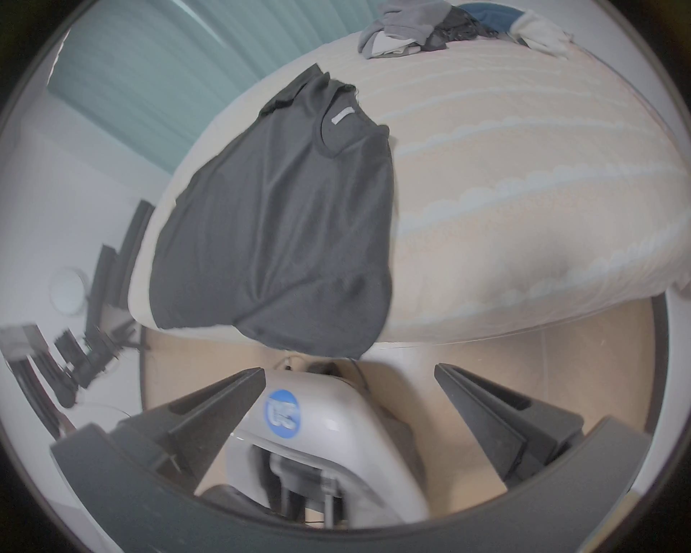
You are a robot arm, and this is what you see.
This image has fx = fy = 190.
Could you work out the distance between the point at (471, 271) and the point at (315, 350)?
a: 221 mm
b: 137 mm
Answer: b
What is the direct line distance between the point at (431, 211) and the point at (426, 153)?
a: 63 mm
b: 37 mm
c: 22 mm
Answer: a
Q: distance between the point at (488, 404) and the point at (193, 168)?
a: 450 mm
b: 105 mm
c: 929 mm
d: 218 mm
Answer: c
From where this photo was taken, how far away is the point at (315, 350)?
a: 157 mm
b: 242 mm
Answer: a
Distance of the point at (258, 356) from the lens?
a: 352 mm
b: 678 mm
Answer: b
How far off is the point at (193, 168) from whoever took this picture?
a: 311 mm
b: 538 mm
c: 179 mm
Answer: b
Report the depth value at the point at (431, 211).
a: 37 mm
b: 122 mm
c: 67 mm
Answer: b
